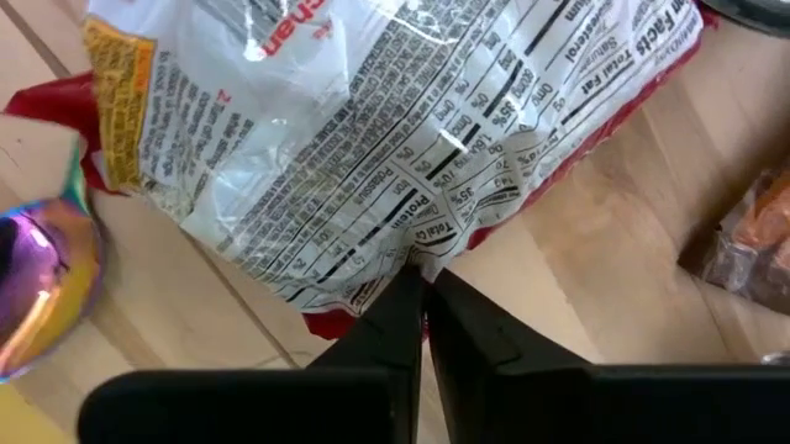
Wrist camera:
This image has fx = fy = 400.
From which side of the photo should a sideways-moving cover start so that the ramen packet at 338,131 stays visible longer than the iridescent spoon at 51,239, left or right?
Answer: left
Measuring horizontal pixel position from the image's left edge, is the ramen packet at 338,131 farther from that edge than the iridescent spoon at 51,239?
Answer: yes
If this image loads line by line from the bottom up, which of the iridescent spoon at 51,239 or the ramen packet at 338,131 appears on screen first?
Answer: the iridescent spoon
